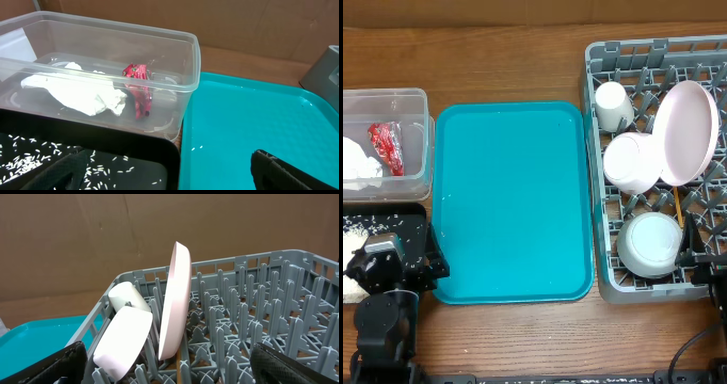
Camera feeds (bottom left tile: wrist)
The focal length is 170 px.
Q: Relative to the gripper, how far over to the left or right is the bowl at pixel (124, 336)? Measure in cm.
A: left 6.3
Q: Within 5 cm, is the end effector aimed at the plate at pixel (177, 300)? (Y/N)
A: Y.
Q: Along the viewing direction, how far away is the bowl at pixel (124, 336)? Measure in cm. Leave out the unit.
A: 24.3
